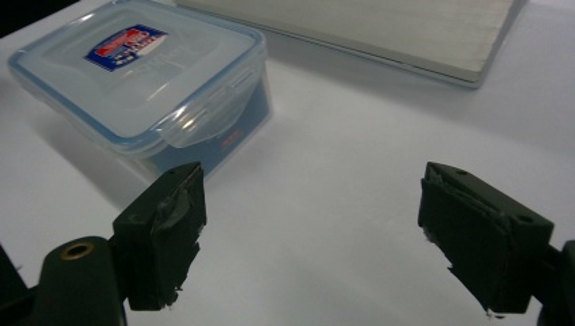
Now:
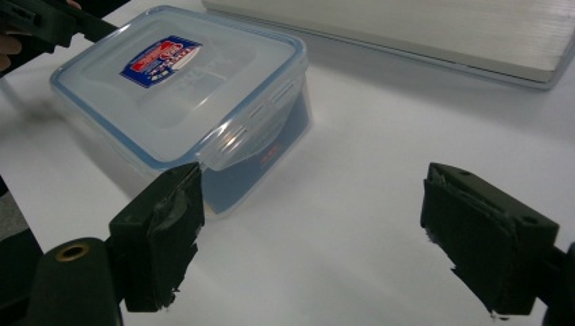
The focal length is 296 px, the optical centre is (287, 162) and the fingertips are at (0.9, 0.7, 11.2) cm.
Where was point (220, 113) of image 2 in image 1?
[182, 95]
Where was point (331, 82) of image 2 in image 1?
[291, 76]
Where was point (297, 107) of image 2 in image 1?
[257, 95]
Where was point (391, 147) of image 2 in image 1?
[345, 136]
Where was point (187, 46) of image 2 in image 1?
[153, 35]
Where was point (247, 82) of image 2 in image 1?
[209, 68]
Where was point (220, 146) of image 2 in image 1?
[181, 124]
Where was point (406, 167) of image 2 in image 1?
[364, 159]
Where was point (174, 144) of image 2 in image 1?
[136, 122]
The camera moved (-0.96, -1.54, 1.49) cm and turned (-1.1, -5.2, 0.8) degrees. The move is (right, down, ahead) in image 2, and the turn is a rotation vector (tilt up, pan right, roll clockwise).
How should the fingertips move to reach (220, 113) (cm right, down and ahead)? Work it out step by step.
In image 1: (182, 95)
Lens distortion: small
Without the rotation = (182, 95) rotated by (1.1, 5.2, -0.8) degrees = (210, 92)
Disparity in y = 92 - 113 = -21 px
Pixels from centre = 92 - 162 = -70 px
Depth = (focal length × move down - pixels from centre × move ahead) / disparity = (296 × (-1.54) - (-70) × 1.49) / (-21) = (-455.84 - (-104.3)) / (-21) = -351.54 / (-21) = 16.7 cm
Right of the camera = (x - centre x) × depth / focal length = (220 - 287) × 16.7 / 296 = -3.8 cm
Down from the camera = (y - centre y) × depth / focal length = (113 - 162) × 16.7 / 296 = -2.8 cm
From the fingertips = (right, down, depth) - fingertips = (-3.8, -2.8, 16.7) - (0.9, 0.7, 11.2) = (-4.7, -3.5, 5.5) cm
Would the fingertips close on that exact spot? no
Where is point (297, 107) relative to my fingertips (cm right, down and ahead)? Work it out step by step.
In image 1: (257, 95)
Lens distortion: small
Without the rotation = (257, 95) rotated by (1.1, 5.2, -0.8) degrees = (283, 90)
Disparity in y = 90 - 107 = -17 px
Pixels from centre = 90 - 162 = -72 px
Depth = (focal length × move down - pixels from centre × move ahead) / disparity = (296 × (-1.54) - (-72) × 1.49) / (-17) = (-455.84 - (-107.28)) / (-17) = -348.56 / (-17) = 20.5 cm
Right of the camera = (x - centre x) × depth / focal length = (297 - 287) × 20.5 / 296 = 0.7 cm
Down from the camera = (y - centre y) × depth / focal length = (107 - 162) × 20.5 / 296 = -3.8 cm
From the fingertips = (right, down, depth) - fingertips = (0.7, -3.8, 20.5) - (0.9, 0.7, 11.2) = (-0.2, -4.5, 9.3) cm
Would the fingertips close on that exact spot? no
